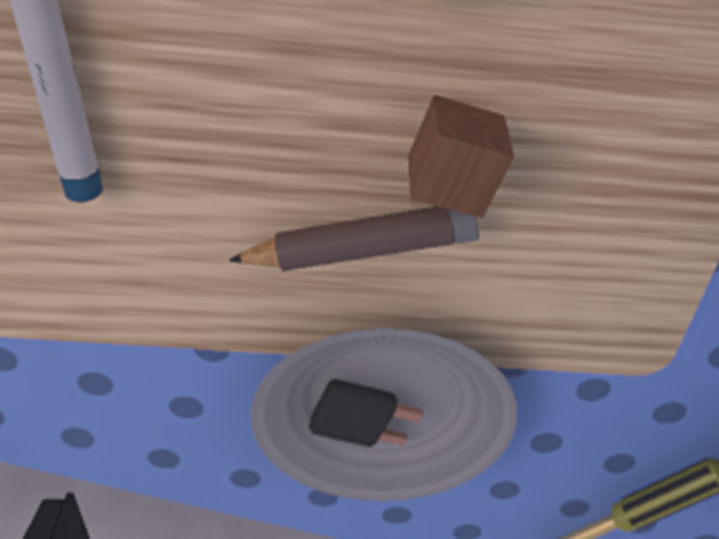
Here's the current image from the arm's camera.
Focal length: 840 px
Prompt: The block at (459, 157) and the plate at (417, 379): how much farther off is the second one, in cm? No need to be exact. Leave out the unit.
Response: 12

Prompt: distance camera point (695, 123)
In cm, please. No need to be exact. Leave out the unit.
Response: 35

Prompt: I want to know how far the plug at (359, 415) is from the camera. In cm, please. No need to be exact. Leave out the unit.
Response: 45

Prompt: Need to know if point (586, 248) is further from the camera than point (447, 57). (yes/no)
Response: yes

